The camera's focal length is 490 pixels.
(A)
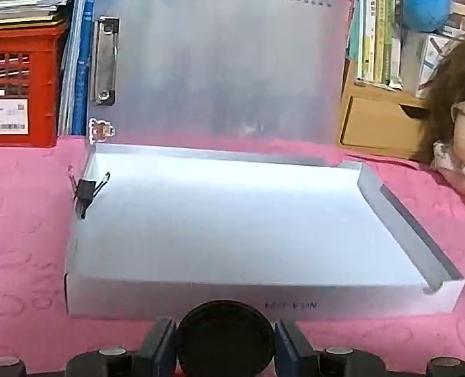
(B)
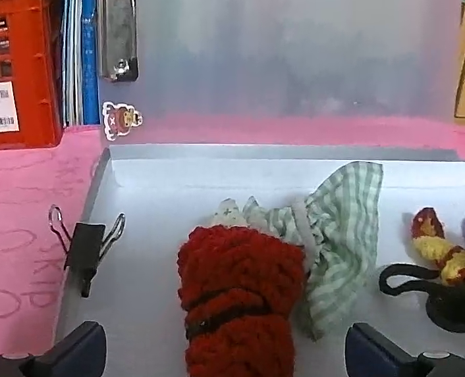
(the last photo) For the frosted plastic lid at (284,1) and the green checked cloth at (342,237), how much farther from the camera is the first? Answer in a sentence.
Along the optical axis, the frosted plastic lid at (284,1) lies beyond the green checked cloth at (342,237) by 16.7 centimetres.
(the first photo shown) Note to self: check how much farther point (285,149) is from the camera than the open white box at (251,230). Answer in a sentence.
Subtracting the depth of the open white box at (251,230) from that of point (285,149) gives 18.1 centimetres.
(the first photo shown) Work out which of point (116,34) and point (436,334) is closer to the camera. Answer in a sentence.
Between point (116,34) and point (436,334), the one that comes first in depth is point (436,334).
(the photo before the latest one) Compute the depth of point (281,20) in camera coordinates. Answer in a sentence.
By my estimate, point (281,20) is 59.3 centimetres from the camera.
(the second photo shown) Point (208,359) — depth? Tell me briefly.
The z-distance from the camera to point (208,359) is 17.9 centimetres.
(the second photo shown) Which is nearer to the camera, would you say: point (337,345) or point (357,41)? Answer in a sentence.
Of point (337,345) and point (357,41), the camera is closer to point (337,345).
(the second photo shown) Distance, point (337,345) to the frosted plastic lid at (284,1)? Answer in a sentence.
The direct distance between point (337,345) and the frosted plastic lid at (284,1) works out to 28.2 centimetres.
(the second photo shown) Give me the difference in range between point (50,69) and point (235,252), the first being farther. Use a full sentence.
The distance from the camera to point (50,69) minus the distance to point (235,252) comes out to 16.0 centimetres.
